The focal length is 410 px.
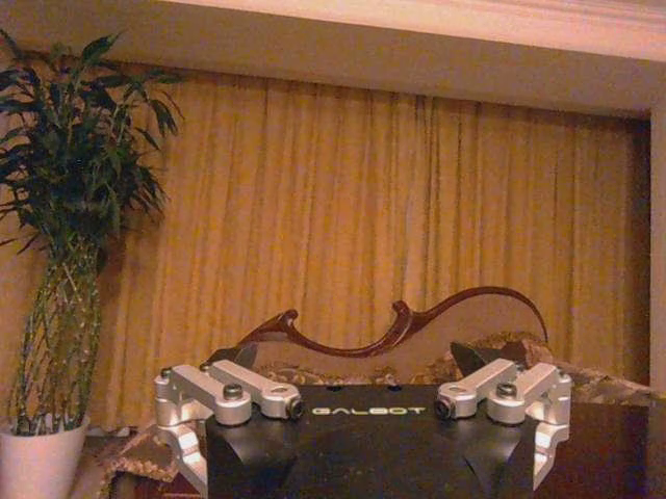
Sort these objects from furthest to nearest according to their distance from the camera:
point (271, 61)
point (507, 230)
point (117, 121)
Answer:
point (507, 230)
point (271, 61)
point (117, 121)

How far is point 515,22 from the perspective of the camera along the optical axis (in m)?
1.967

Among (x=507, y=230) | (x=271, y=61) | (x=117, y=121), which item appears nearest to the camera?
(x=117, y=121)

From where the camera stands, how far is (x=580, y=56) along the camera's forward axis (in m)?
2.041

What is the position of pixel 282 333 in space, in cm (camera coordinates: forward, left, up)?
(204.9, 26.0, -39.4)

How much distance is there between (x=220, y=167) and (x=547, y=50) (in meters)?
1.932

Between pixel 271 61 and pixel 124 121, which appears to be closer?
pixel 124 121

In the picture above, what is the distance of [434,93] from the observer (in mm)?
2652

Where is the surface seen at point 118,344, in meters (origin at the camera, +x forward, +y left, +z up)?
(2.447, 1.302, -0.543)

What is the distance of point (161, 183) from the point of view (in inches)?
99.78

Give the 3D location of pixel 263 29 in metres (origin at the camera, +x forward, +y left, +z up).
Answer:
(2.021, 0.351, 1.119)

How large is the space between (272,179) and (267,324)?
1018 millimetres

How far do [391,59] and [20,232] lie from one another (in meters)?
2.366

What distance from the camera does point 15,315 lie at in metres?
2.389

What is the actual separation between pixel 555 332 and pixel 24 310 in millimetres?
3336

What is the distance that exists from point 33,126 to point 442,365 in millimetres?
2092

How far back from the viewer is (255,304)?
257.4cm

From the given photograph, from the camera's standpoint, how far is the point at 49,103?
1773 millimetres

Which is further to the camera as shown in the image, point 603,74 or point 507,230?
point 507,230

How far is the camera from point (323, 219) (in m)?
2.636

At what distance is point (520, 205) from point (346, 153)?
4.091ft

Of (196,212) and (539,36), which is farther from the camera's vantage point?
(196,212)

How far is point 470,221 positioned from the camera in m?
2.739
